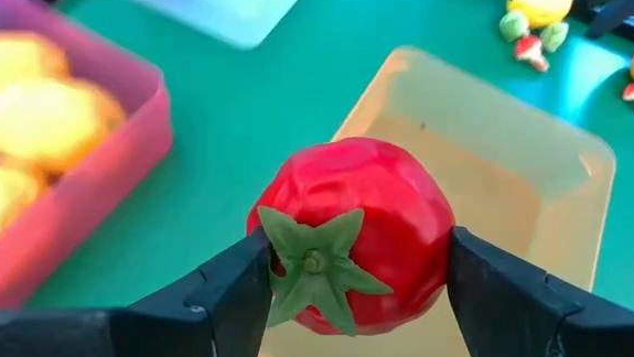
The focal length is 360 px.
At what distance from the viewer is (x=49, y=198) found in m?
0.208

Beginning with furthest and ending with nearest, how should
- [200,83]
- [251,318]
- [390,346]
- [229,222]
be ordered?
[200,83] → [229,222] → [390,346] → [251,318]

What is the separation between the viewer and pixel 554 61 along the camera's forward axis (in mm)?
396

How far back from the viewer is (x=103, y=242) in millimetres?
266

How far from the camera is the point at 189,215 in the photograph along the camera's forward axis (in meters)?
0.281

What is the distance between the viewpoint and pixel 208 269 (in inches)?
3.06

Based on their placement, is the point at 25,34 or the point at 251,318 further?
the point at 25,34

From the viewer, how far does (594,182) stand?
26.0 cm

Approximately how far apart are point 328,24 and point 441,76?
0.157m

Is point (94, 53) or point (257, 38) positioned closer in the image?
point (94, 53)

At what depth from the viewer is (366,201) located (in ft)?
0.313

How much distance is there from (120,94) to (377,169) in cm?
26.9

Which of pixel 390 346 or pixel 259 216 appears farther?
pixel 390 346

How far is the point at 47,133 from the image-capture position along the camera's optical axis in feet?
0.774

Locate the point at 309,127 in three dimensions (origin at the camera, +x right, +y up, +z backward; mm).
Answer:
(-7, 47, -327)

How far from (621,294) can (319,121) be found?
0.956 feet

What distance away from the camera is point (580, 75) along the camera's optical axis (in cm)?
39.0

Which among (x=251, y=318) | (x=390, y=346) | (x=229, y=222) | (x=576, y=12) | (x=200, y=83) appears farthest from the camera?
(x=576, y=12)

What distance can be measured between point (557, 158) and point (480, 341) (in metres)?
0.264

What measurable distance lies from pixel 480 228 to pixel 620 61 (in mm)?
303

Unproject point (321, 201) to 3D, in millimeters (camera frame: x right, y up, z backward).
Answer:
(1, -6, -98)

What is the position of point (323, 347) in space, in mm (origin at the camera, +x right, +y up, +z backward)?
(5, -117, -243)

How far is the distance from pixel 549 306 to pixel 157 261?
0.260 metres
